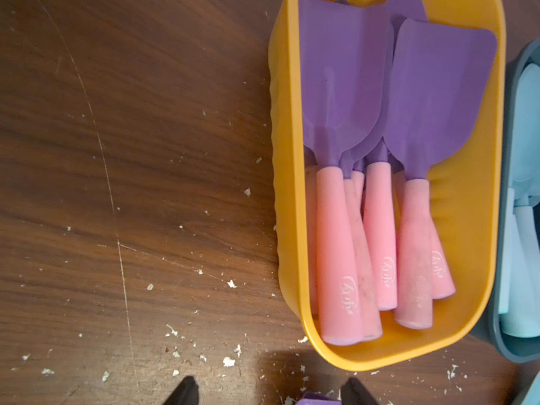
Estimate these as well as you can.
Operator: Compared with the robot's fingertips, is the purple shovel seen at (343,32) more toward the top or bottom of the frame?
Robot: The purple shovel seen at (343,32) is nearer the top of the frame than the robot's fingertips.
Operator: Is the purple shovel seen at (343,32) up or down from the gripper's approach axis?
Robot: Shift up.
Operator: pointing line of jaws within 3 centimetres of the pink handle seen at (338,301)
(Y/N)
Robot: N
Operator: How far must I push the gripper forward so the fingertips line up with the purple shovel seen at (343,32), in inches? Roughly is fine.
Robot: That'd be 6 inches.
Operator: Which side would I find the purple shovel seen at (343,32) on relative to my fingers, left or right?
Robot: The purple shovel seen at (343,32)? right.
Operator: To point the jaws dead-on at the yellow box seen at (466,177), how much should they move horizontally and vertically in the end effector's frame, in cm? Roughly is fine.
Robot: It's 15 centimetres to the right and 3 centimetres up.
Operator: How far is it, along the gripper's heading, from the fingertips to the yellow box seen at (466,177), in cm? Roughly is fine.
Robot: Roughly 13 centimetres.
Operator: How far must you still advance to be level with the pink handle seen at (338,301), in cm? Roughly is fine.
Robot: 6 centimetres from the fingertips.
